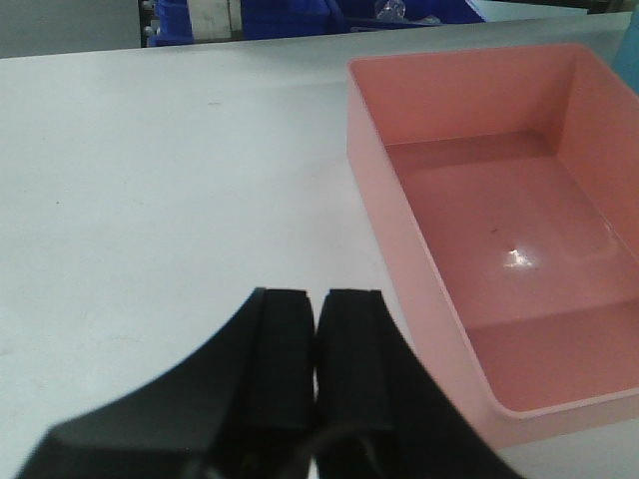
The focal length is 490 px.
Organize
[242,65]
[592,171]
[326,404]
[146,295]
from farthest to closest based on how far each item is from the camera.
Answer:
[242,65] > [592,171] > [146,295] > [326,404]

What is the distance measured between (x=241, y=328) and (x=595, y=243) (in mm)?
419

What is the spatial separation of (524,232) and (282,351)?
1.297 ft

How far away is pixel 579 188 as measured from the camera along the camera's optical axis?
1.545 ft

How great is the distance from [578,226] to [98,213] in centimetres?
42.7

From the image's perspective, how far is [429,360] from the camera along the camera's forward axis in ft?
1.08

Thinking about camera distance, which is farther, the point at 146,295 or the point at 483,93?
the point at 483,93

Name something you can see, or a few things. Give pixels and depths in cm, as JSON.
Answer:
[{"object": "pink box", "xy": [499, 230], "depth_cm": 43.6}]

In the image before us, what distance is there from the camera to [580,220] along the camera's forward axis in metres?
0.44

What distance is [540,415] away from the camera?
0.25 meters

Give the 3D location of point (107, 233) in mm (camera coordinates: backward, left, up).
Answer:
(-431, 174, -13)

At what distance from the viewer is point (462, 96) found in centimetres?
48.2

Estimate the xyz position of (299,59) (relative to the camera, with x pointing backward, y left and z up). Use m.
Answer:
(-0.610, 0.011, 0.195)

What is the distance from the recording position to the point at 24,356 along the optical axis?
35.7 cm

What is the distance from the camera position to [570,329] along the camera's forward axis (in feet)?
1.21

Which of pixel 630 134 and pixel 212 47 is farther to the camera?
pixel 212 47

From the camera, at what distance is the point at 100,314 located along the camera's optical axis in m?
0.38

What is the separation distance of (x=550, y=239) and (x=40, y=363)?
0.42 metres
